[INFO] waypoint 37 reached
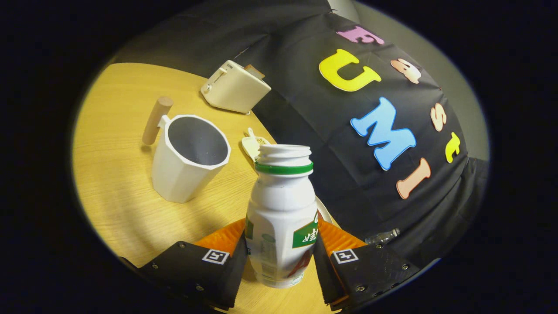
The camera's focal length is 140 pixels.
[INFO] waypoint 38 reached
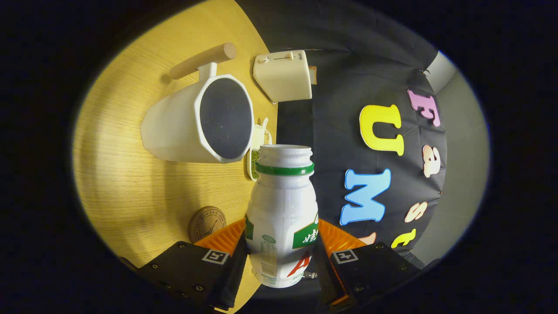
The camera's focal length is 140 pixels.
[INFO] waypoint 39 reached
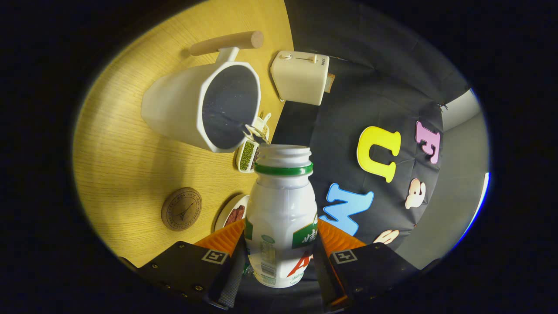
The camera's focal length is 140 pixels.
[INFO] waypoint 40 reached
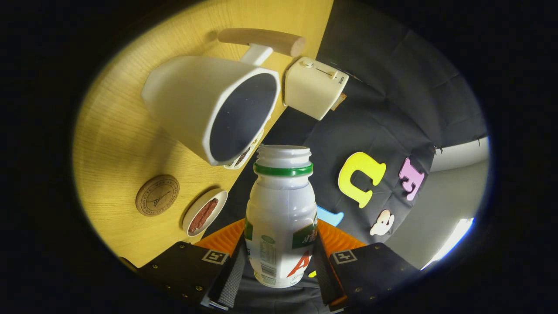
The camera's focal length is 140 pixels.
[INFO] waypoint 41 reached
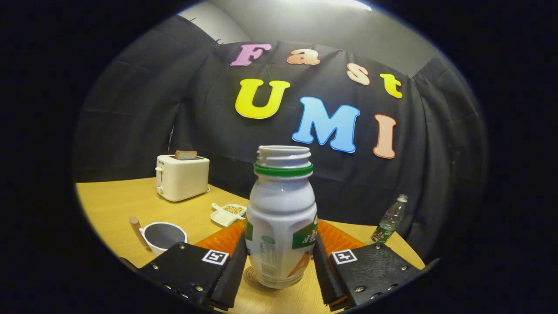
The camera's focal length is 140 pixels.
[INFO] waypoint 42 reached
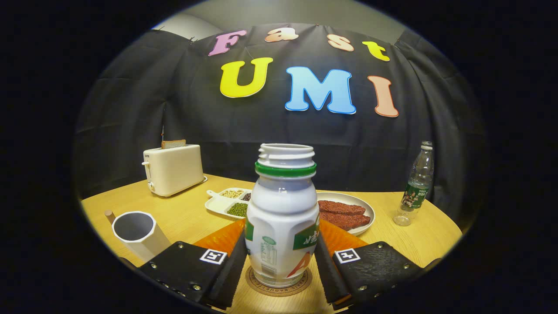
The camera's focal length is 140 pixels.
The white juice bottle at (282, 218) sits 3 in from the camera.
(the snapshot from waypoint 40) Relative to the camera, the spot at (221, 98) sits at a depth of 2 in.
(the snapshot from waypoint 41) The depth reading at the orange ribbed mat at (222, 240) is 4 in.
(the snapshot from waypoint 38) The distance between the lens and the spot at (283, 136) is 29 in.
